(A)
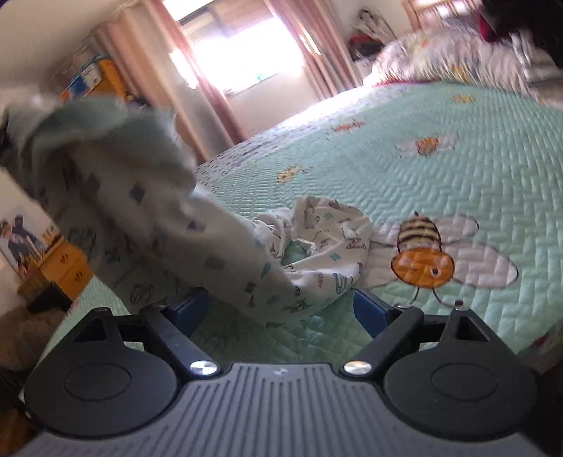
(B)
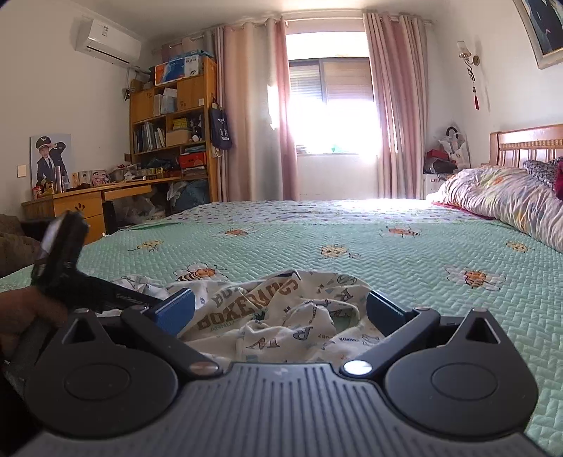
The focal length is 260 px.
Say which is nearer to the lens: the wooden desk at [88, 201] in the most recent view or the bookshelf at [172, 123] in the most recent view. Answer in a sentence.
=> Between the wooden desk at [88, 201] in the most recent view and the bookshelf at [172, 123] in the most recent view, the one that comes first in depth is the wooden desk.
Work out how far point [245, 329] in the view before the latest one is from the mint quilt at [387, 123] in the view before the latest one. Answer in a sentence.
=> The direct distance between point [245, 329] in the view before the latest one and the mint quilt at [387, 123] in the view before the latest one works out to 25.4 inches.
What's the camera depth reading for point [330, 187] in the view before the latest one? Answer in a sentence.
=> The distance from the camera to point [330, 187] in the view before the latest one comes out to 19.5 inches.
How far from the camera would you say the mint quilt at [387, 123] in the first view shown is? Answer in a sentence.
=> As far as I can tell, the mint quilt at [387, 123] in the first view shown is 25.8 inches from the camera.
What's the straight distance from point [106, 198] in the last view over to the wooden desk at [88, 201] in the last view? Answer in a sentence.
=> Between point [106, 198] in the last view and the wooden desk at [88, 201] in the last view, the distance is 7.0 inches.
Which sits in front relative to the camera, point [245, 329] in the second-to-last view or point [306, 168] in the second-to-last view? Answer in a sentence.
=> Of point [245, 329] in the second-to-last view and point [306, 168] in the second-to-last view, the camera is closer to point [245, 329] in the second-to-last view.
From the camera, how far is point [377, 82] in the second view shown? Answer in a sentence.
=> Point [377, 82] in the second view shown has a depth from the camera of 88.4 inches.
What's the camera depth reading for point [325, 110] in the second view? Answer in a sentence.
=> The distance between the lens and point [325, 110] in the second view is 119.7 inches.
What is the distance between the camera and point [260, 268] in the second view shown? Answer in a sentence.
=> From the lens, point [260, 268] in the second view shown is about 22.9 inches away.
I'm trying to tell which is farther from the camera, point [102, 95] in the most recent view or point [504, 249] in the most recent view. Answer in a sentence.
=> Depth comparison of point [102, 95] in the most recent view and point [504, 249] in the most recent view: the farther is point [102, 95] in the most recent view.
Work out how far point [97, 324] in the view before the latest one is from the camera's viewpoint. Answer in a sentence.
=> The distance between the lens and point [97, 324] in the view before the latest one is 2.7 inches.
